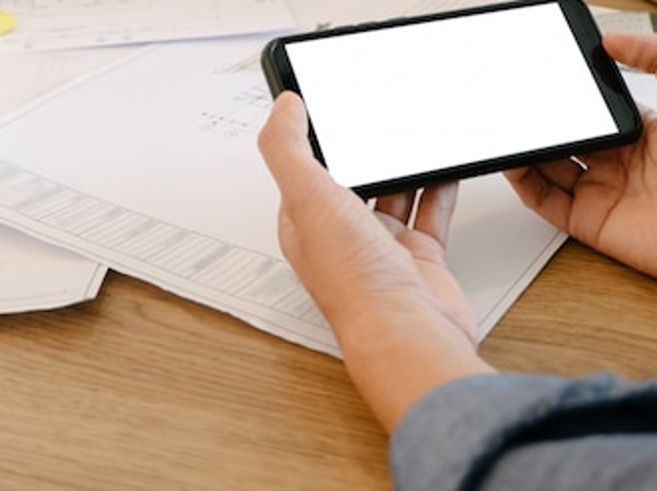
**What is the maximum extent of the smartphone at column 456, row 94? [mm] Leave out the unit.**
146

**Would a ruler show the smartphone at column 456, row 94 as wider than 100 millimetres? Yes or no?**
no

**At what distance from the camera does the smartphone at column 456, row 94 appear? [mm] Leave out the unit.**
806

